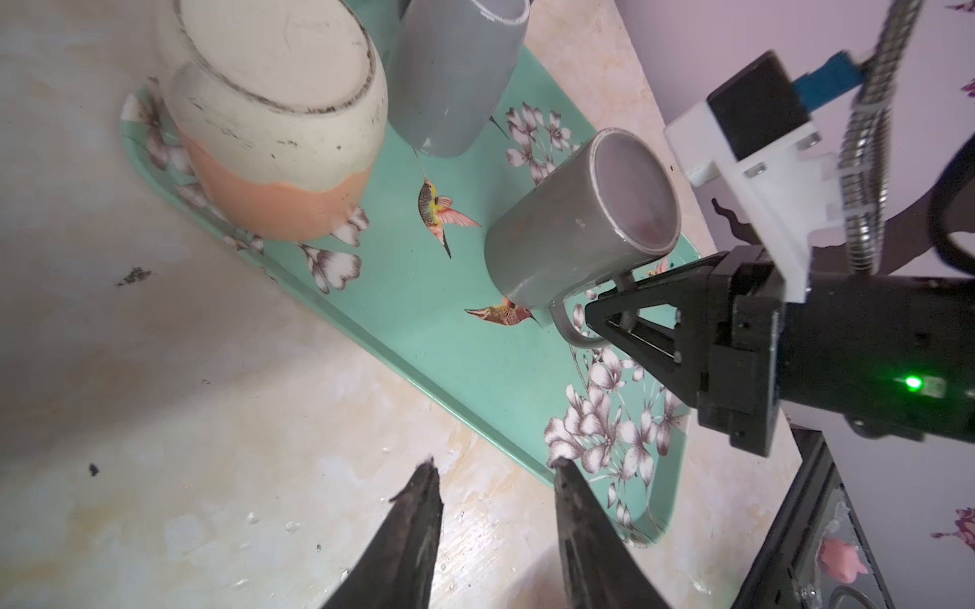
Q: Which side of the upturned peach-and-cream mug at (274, 121), right or left as the camera sees it, would you poke so that it slides closer to the grey mug at (575, 221)?
A) right
B) left
A: B)
Q: If you stood in front of the camera looking at it, would the upturned peach-and-cream mug at (274, 121) be on your right?
A) yes
B) no
A: A)
Q: A scan reads the image's pixels row by row starting from the top. Which does it reach first, the upturned tall grey cup at (454, 68) or the grey mug at (575, 221)?
A) the grey mug
B) the upturned tall grey cup
A: B)
Q: A gripper starting at the camera moves straight at a fixed speed. Which of the upturned peach-and-cream mug at (274, 121) or the grey mug at (575, 221) takes more time to reach?
A) the upturned peach-and-cream mug
B) the grey mug
A: B)
